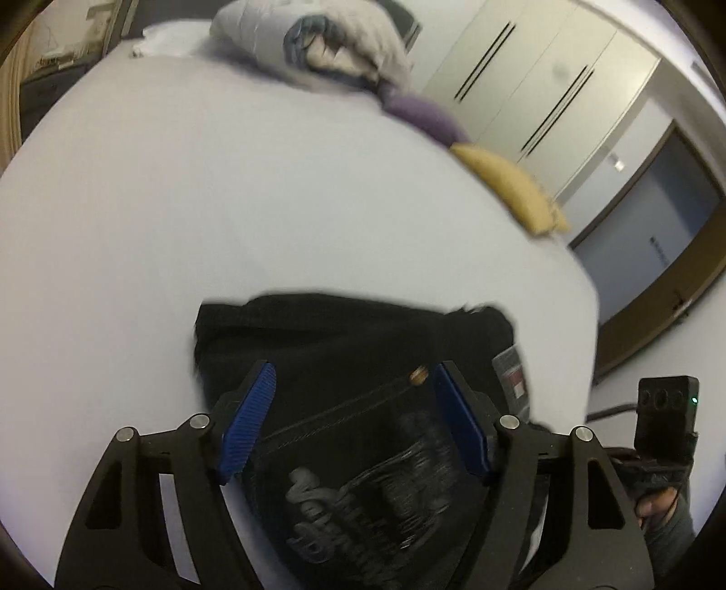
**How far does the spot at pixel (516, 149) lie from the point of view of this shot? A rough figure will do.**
72 in or so.

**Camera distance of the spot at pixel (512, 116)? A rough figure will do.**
That's 67 in.

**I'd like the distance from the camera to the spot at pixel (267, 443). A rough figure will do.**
6 in, roughly.

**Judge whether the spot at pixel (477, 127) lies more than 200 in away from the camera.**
no

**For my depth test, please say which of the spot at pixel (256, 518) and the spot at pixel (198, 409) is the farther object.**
I'd go with the spot at pixel (198, 409).

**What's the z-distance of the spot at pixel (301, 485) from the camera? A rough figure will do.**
It's about 6 in away.

